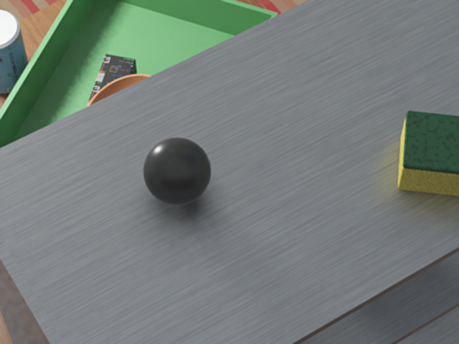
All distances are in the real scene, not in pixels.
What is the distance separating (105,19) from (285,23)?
2.463ft

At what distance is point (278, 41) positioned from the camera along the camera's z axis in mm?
1074

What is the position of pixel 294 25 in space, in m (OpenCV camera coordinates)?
(0.061, -0.138, 1.085)

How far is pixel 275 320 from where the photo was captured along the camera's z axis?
91.8 centimetres

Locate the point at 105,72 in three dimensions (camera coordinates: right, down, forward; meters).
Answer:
(-0.182, -0.145, 1.686)

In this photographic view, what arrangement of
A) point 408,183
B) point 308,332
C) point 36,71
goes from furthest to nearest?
1. point 36,71
2. point 408,183
3. point 308,332

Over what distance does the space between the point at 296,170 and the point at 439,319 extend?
0.312 m

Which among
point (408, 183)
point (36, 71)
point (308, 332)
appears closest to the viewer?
point (308, 332)

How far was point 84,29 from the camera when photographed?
1778 millimetres

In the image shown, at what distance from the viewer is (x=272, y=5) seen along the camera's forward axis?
264.7cm

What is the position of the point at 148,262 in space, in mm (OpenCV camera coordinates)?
(-67, 74, 946)

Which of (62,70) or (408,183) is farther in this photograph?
(62,70)

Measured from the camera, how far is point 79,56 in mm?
1749

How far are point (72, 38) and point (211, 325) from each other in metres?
0.934

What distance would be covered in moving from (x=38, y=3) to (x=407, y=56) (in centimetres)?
171.8

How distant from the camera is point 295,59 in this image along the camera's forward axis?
1063mm

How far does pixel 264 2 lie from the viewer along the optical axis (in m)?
2.651

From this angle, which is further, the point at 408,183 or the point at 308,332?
the point at 408,183

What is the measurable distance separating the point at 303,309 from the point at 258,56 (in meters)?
0.261

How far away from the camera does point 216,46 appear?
1071mm

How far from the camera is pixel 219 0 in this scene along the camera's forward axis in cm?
171.7

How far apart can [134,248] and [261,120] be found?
0.553 feet
